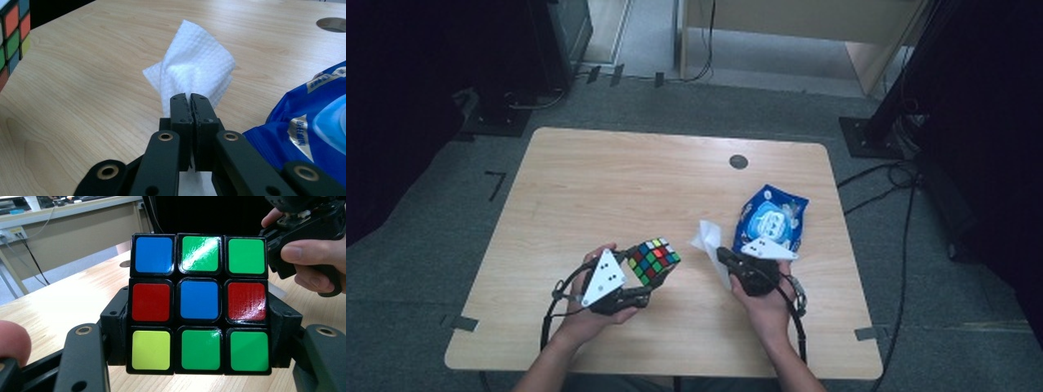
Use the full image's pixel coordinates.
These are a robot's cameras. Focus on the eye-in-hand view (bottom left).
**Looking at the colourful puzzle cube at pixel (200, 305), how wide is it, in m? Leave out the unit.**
0.062

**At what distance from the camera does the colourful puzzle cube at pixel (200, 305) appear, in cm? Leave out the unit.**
7.7

